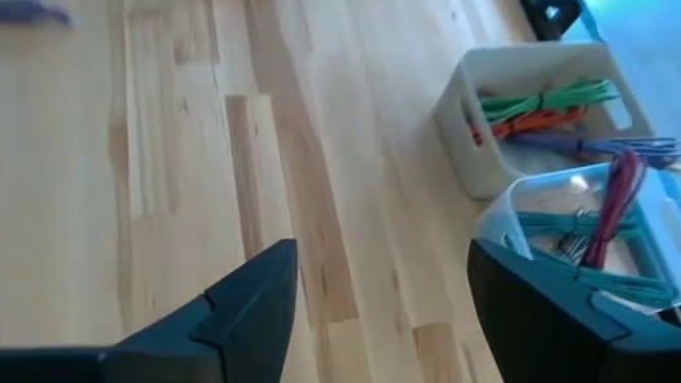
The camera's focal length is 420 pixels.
Give me the range from the camera to the white bin seen at (536, 124). -> 44.5 centimetres
Give me the range from the camera to pixel (449, 307). -> 38.2 centimetres
Give me the range from the camera to pixel (461, 236). -> 41.2 centimetres
Give me the range from the camera to pixel (188, 193). -> 36.9 centimetres
Give me the range from the camera to pixel (313, 53). -> 45.7 centimetres
Give me the range from the camera to pixel (67, 184). -> 34.9 centimetres
Please tell me the depth of pixel (359, 51) as seen from the camera. -> 47.3 centimetres
So how far is pixel (449, 307) from the white bin seen at (536, 124)? -> 21.9 centimetres
